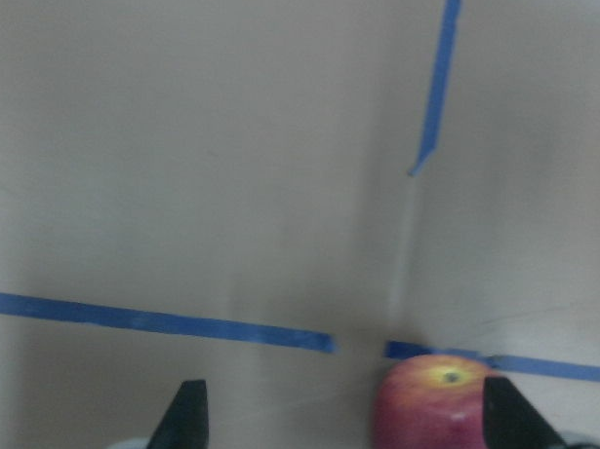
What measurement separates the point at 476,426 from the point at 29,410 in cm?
21.3

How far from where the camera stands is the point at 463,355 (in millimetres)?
264

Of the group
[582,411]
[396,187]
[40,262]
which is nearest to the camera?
[40,262]

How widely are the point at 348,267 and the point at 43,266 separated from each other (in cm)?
15.3

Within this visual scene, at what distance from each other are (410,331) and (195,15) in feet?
0.669

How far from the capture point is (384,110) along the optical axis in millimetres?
247

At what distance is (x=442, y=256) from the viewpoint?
0.847 ft

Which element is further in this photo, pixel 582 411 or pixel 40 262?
pixel 582 411

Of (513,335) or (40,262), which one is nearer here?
(40,262)

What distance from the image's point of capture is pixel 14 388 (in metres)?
0.221

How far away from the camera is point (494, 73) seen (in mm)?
258

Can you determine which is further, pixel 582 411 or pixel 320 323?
pixel 582 411

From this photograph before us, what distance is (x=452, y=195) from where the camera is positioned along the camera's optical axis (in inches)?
10.13

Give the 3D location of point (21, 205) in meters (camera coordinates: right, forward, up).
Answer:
(-0.132, 0.217, 0.009)

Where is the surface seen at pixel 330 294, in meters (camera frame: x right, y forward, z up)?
(0.017, 0.247, -0.038)

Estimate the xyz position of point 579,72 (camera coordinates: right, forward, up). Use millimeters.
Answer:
(168, 269, 91)

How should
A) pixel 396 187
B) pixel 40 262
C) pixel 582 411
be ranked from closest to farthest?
pixel 40 262, pixel 396 187, pixel 582 411

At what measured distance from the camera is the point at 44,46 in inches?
8.44

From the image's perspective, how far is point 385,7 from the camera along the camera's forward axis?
0.244m

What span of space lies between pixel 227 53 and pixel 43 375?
184mm

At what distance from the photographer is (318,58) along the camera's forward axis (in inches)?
9.39

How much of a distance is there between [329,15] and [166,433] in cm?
21.1

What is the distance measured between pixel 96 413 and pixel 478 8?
29.9 centimetres
